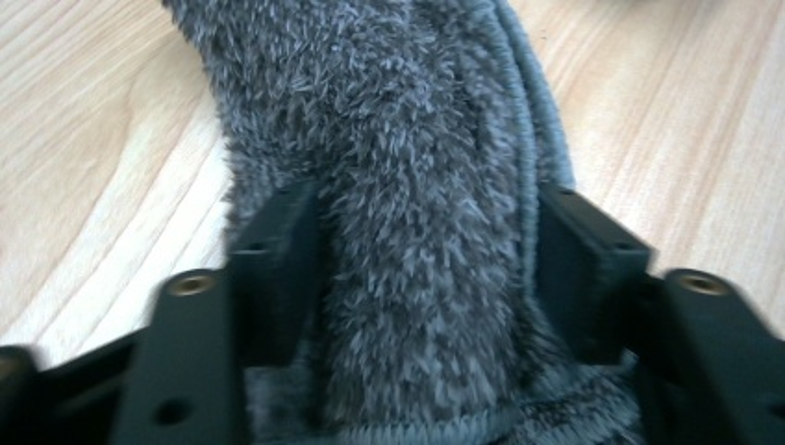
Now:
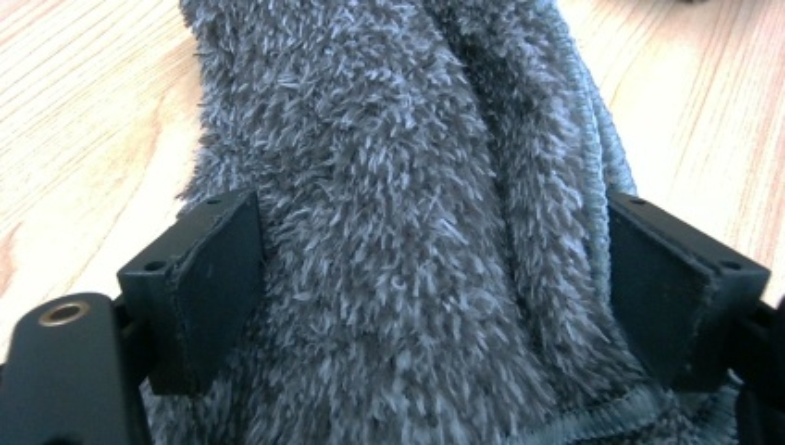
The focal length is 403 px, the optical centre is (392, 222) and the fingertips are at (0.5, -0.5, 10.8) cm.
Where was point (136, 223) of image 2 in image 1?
[115, 208]
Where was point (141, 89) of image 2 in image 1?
[111, 72]
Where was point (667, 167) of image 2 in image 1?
[610, 162]
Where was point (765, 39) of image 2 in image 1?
[720, 35]
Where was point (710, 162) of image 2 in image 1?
[649, 158]
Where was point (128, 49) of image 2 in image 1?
[95, 29]
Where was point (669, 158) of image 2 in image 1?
[612, 153]
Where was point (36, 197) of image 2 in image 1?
[13, 182]
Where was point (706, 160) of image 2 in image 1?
[646, 156]
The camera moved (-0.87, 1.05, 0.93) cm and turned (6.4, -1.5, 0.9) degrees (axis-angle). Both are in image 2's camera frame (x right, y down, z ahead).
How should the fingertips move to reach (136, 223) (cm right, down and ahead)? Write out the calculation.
In image 1: (115, 208)
Lens distortion: small
Without the rotation = (115, 208) rotated by (-6.4, 1.5, -0.9) degrees = (130, 257)
Parallax in y = 257 - 223 = 34 px
Pixels from centre = 257 - 222 = 35 px
Depth = (focal length * move down - pixels from centre * move ahead) / parallax = (403 * 1.05 - 35 * 0.93) / 34 = (423.15 - 32.55) / 34 = 390.6 / 34 = 11.5 cm
Right of the camera = (x - centre x) * depth / focal length = (136 - 392) * 11.5 / 403 = -7.3 cm
Down from the camera = (y - centre y) * depth / focal length = (223 - 222) * 11.5 / 403 = 0.0 cm
From the fingertips = (right, down, depth) - fingertips = (-7.3, 0.0, 11.5) - (0.5, -0.5, 10.8) = (-7.8, 0.5, 0.7) cm
Between the fingers? no
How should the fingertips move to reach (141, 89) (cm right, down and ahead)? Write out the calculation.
In image 1: (111, 72)
Lens distortion: small
Without the rotation = (111, 72) rotated by (-6.4, 1.5, -0.9) degrees = (133, 128)
Parallax in y = 128 - 89 = 39 px
Pixels from centre = 128 - 222 = -94 px
Depth = (focal length * move down - pixels from centre * move ahead) / parallax = (403 * 1.05 - (-94) * 0.93) / 39 = (423.15 - (-87.42)) / 39 = 510.57 / 39 = 13.1 cm
Right of the camera ≈ -8.3 cm
Down from the camera ≈ -4.4 cm
From the fingertips = (right, down, depth) - fingertips = (-8.3, -4.4, 13.1) - (0.5, -0.5, 10.8) = (-8.8, -3.9, 2.3) cm
Between the fingers? no
